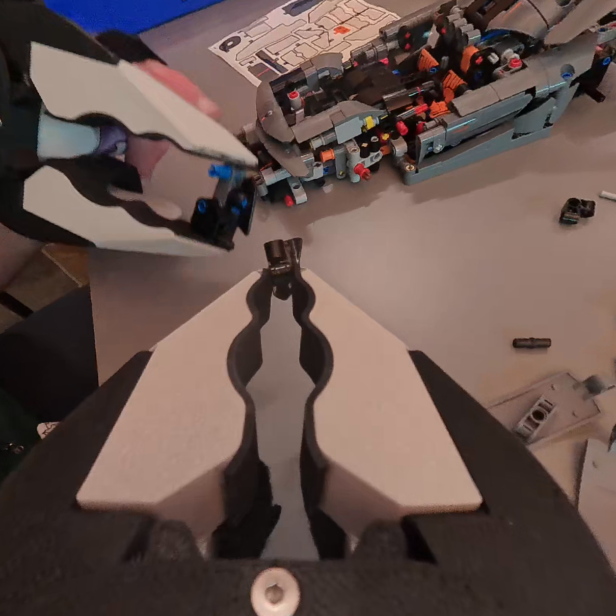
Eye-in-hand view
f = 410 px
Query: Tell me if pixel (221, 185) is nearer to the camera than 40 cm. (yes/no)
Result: yes
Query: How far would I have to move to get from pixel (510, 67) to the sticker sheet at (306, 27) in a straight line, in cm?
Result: roughly 23.4 cm
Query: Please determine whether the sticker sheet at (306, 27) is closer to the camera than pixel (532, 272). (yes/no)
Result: no
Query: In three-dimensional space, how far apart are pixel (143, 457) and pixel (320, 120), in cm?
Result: roughly 23.8 cm
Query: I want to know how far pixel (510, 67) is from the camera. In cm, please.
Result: roughly 25.8 cm
